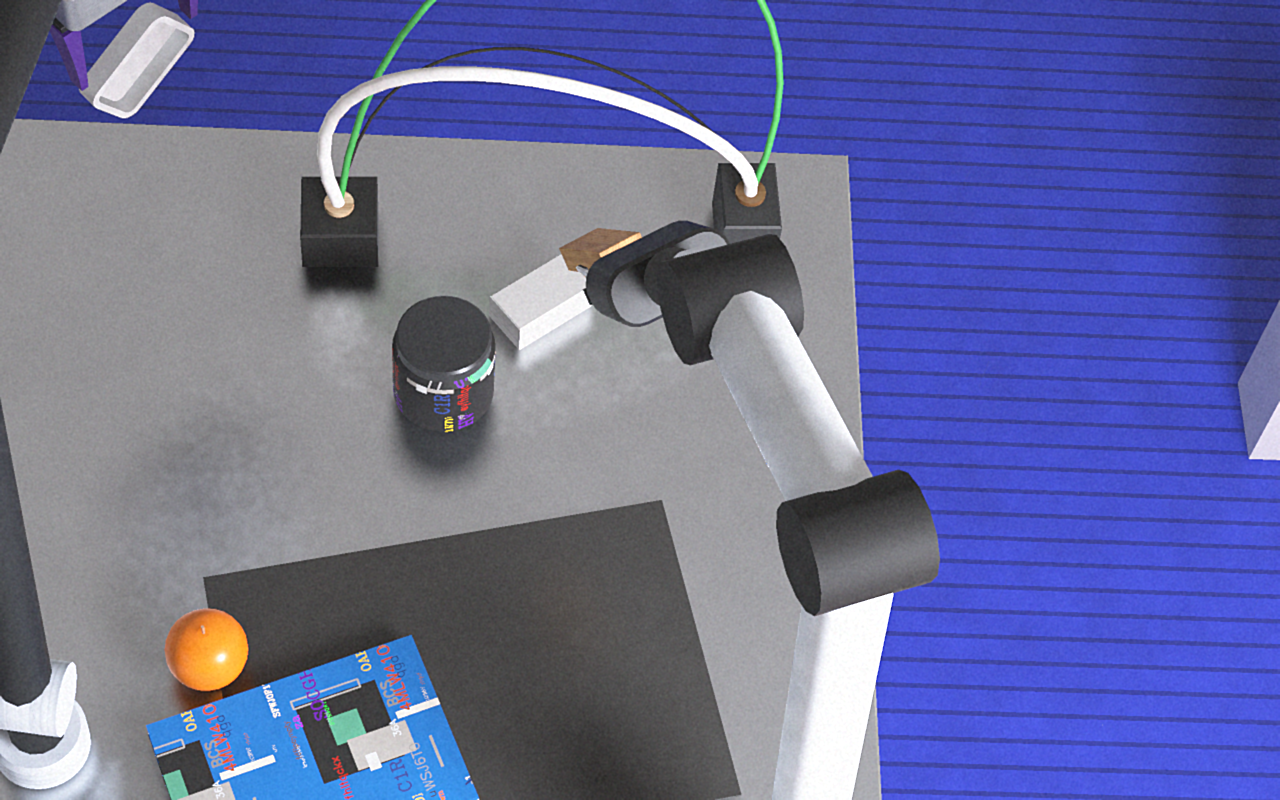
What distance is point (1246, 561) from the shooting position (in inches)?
126.64

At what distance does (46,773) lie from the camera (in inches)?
78.98

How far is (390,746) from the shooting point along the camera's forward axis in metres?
2.049

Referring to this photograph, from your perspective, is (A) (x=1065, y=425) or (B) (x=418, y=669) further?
(A) (x=1065, y=425)

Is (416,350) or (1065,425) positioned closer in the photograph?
(416,350)

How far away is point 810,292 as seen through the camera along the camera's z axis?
2.341 metres

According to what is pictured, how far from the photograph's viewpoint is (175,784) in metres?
2.019

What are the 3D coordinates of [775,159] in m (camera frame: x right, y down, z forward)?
(0.129, -0.230, 2.419)

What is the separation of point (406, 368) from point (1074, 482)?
4.373 feet

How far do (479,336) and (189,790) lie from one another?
45.6 cm

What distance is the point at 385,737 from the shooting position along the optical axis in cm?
205.3

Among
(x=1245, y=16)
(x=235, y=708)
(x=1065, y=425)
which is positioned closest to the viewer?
(x=235, y=708)

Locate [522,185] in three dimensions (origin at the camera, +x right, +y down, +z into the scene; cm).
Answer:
(-11.0, -20.2, 238.2)

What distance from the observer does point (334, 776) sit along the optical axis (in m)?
2.032

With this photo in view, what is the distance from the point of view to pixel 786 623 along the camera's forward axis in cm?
215.8

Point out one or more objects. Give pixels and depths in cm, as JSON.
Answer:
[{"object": "jar", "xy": [443, 363], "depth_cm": 216.0}]

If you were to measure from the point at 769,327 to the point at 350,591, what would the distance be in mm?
642

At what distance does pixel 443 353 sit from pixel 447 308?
0.046 meters
